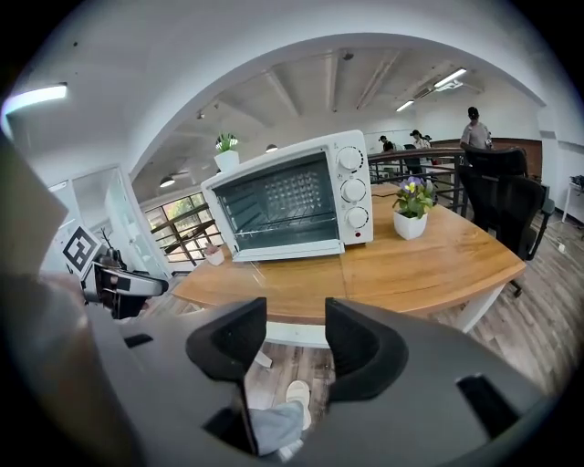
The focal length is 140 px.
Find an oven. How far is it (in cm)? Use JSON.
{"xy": [287, 205], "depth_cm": 57.6}
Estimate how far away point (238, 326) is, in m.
0.065
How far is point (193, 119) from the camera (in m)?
2.522
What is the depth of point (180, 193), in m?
4.692
